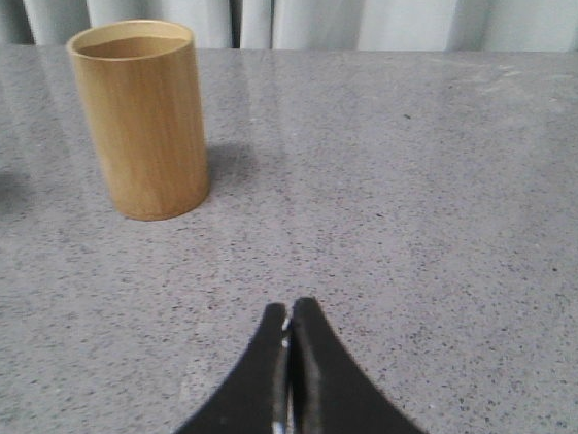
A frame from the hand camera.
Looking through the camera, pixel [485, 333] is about 12.0 inches away.
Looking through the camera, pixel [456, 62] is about 25.1 inches away.
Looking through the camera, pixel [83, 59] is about 12.3 inches away.
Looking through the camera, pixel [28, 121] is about 20.4 inches away.
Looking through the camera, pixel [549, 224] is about 15.2 inches away.
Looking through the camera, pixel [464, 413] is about 10.4 inches away.
